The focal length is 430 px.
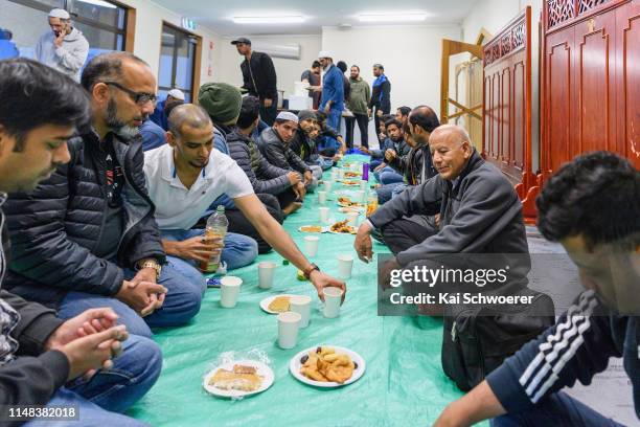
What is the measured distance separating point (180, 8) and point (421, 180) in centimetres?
778

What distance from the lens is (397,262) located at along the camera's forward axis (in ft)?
5.76

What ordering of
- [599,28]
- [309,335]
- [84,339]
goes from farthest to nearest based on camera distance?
[599,28]
[309,335]
[84,339]

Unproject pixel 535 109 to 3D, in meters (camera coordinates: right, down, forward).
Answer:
(2.20, -1.06, 4.34)

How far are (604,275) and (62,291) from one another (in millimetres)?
1432

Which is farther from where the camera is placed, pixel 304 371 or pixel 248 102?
pixel 248 102

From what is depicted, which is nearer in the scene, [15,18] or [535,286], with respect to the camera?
[535,286]

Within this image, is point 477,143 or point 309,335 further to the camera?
point 477,143

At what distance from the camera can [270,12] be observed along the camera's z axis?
8547 mm

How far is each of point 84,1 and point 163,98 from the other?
4538 mm

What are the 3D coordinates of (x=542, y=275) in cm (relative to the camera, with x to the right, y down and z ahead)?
(118, 33, 226)

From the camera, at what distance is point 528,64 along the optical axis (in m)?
4.02

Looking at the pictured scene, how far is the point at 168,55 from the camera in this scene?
977 cm

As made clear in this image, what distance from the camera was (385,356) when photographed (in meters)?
1.48

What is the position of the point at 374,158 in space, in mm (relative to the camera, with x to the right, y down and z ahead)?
(811, -811, 6285)

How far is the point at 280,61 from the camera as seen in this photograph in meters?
10.7

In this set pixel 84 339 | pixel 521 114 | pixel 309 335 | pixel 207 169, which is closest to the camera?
pixel 84 339

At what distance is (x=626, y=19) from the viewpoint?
8.03ft

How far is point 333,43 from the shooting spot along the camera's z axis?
9.58m

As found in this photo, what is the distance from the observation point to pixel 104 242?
1504 millimetres

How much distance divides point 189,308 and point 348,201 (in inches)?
97.8

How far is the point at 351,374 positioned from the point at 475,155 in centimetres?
97

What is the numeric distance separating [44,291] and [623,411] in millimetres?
1761
